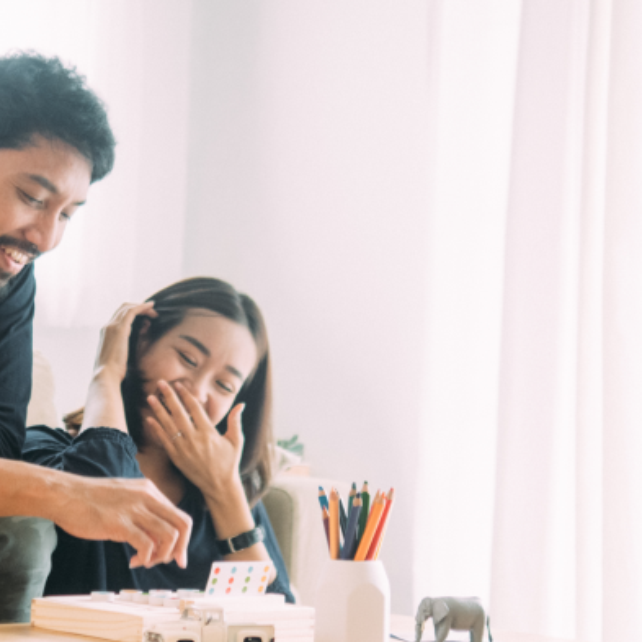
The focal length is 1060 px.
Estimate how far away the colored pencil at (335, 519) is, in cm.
100.4
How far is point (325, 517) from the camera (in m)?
1.024
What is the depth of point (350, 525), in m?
0.989
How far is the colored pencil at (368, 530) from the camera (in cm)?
98.9
